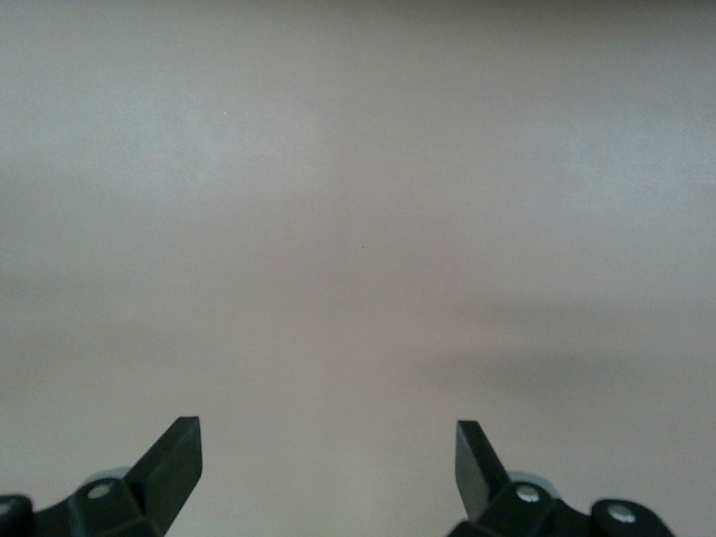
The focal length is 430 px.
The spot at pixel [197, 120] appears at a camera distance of 0.552 m.
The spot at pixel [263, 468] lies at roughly 0.626 m from the camera.
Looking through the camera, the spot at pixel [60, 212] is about 0.575 m away.
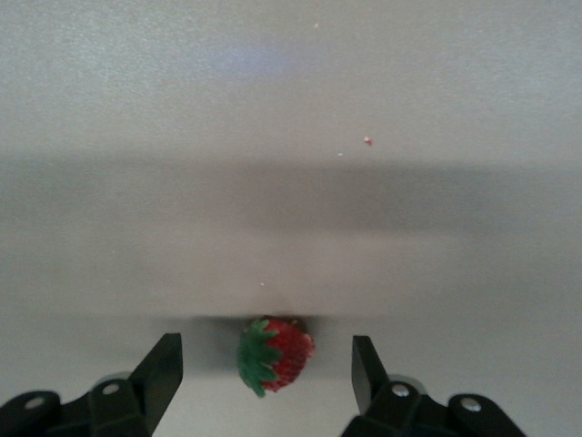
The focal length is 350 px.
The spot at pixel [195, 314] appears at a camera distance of 0.170 m.
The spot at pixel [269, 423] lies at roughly 0.187 m from the camera.
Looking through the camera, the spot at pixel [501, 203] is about 0.158 m away.
